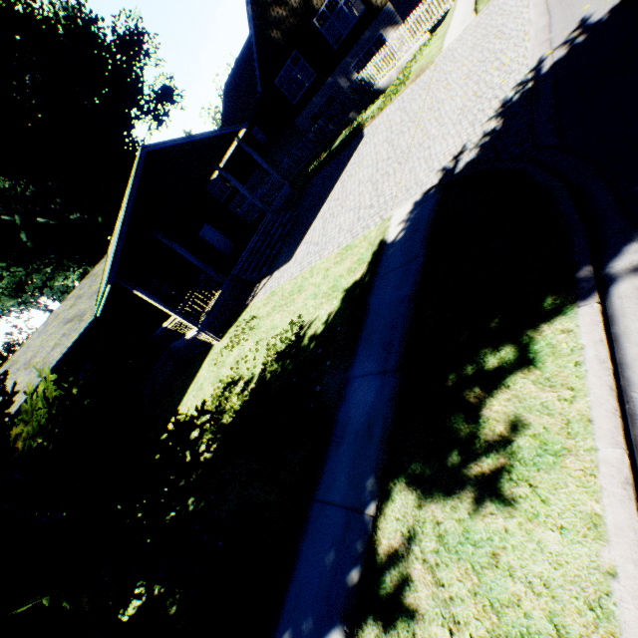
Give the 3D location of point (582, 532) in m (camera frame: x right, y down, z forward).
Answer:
(1.78, 1.44, 2.15)

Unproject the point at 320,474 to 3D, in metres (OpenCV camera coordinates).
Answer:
(0.02, 2.12, 4.36)

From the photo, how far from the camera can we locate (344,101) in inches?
866

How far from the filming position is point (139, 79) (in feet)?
105

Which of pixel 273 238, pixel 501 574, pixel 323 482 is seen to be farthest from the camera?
pixel 273 238

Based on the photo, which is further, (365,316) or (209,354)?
(209,354)

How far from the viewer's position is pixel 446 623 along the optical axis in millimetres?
2428

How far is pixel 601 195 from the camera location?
3637 millimetres

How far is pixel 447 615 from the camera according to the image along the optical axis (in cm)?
245

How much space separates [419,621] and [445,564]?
18.4 inches

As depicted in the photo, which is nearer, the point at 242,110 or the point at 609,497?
the point at 609,497

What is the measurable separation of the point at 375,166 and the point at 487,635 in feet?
37.5

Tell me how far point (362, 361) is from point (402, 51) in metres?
21.9

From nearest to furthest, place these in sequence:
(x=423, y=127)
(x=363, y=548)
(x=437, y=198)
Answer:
(x=363, y=548) → (x=437, y=198) → (x=423, y=127)

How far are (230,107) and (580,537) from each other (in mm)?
43134

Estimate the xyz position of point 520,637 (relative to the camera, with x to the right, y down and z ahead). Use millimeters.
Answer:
(1326, 2092, 2096)

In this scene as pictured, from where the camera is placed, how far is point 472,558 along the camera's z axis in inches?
99.8

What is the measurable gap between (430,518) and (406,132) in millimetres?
11191

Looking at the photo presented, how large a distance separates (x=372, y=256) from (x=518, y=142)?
317 centimetres

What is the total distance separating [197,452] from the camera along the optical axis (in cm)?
629

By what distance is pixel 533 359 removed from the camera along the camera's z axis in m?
3.06

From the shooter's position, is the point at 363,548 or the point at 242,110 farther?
the point at 242,110

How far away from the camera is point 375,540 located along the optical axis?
3223 mm
